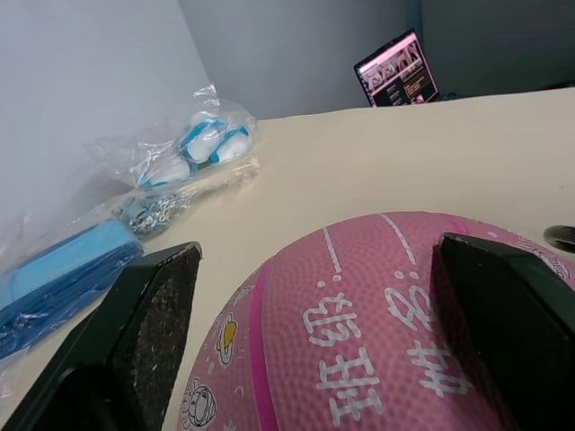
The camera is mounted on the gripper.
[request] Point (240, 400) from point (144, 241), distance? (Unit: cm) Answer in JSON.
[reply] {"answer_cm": 43.4}
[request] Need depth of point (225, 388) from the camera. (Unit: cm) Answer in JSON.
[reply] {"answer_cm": 9.2}
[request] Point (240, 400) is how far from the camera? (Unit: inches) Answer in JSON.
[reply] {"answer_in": 3.3}
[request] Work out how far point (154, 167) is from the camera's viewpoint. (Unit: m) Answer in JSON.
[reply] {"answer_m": 0.598}
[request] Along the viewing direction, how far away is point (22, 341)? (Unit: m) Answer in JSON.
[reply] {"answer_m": 0.355}
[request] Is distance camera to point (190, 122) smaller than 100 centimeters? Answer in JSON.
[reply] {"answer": true}
